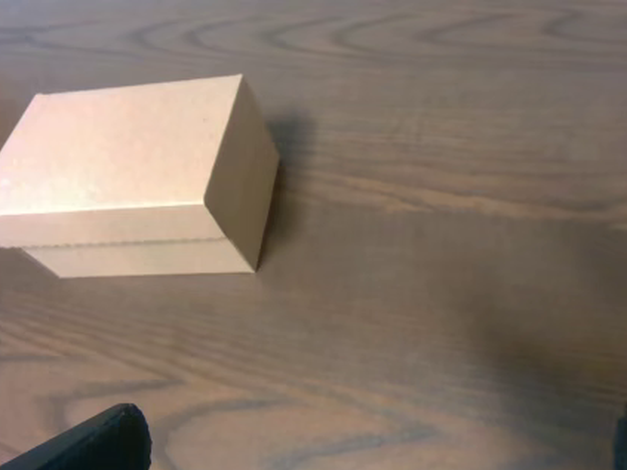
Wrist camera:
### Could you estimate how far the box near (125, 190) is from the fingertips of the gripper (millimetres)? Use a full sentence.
The box near (125, 190) sits 309 millimetres from the gripper's fingertips.

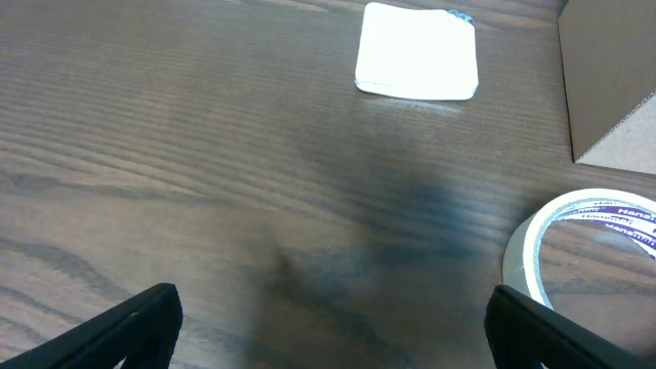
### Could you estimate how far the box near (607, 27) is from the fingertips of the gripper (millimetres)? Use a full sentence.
The box near (607, 27) sits 228 millimetres from the gripper's fingertips.

